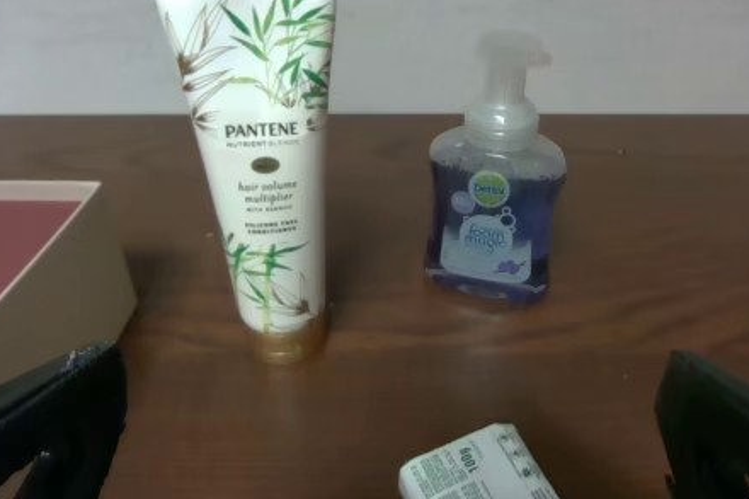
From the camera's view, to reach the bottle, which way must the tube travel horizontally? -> right
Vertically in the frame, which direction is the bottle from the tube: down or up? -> down
